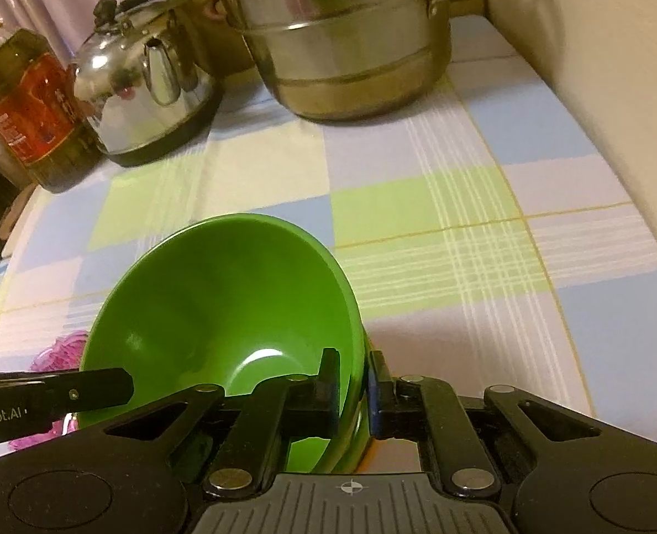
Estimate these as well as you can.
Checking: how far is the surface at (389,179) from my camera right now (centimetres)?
Approximately 41.7 centimetres.
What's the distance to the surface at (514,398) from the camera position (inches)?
It's roughly 3.3 inches from the lens.
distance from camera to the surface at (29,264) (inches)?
20.9 inches, roughly.
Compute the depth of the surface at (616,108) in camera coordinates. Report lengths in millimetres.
316 millimetres.
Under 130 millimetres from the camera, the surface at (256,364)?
No
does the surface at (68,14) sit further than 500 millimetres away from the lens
Yes
